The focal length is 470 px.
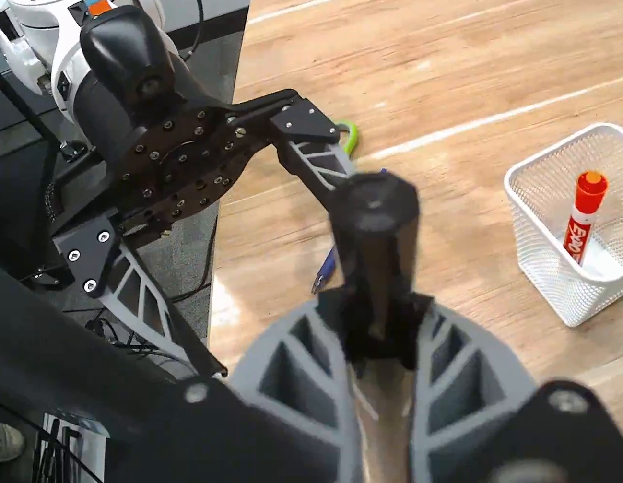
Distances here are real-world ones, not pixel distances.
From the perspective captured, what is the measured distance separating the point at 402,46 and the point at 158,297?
47.7 cm

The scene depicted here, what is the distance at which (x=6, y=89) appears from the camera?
1.560m

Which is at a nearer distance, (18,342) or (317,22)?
(18,342)

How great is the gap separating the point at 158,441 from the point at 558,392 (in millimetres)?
65

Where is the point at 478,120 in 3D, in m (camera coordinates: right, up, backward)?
(0.172, 0.125, -0.460)

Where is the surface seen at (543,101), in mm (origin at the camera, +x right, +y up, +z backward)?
(243, 144, -448)

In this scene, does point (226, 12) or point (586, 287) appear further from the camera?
point (226, 12)

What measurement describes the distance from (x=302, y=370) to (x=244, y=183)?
17.00 inches

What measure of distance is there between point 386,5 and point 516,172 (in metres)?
0.453

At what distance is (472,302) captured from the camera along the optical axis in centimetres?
36.2

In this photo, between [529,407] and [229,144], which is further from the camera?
[229,144]

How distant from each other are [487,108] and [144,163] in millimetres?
367

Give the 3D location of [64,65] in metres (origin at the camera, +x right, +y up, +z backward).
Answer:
(-0.145, 0.099, -0.263)

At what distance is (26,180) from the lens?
164.2 cm

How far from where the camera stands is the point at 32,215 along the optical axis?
5.017 ft

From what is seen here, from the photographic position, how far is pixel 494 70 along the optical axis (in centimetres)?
49.4

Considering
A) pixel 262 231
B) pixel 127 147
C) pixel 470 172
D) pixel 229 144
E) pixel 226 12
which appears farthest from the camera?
pixel 226 12

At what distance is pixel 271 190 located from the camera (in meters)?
0.490

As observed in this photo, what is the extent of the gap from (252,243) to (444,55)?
12.70 inches

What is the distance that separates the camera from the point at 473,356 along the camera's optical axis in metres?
0.089

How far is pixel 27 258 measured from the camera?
4.805 ft

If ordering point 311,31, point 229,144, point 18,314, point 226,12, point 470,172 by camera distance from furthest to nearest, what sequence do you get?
point 226,12
point 311,31
point 18,314
point 470,172
point 229,144

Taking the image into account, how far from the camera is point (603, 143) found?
28.8 centimetres
